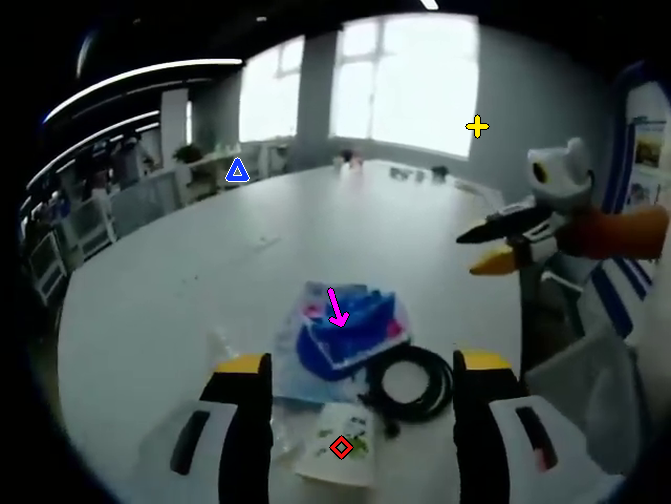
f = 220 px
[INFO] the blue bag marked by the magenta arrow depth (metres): 0.3
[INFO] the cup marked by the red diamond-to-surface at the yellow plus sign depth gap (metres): 1.5
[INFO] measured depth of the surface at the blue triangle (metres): 2.3
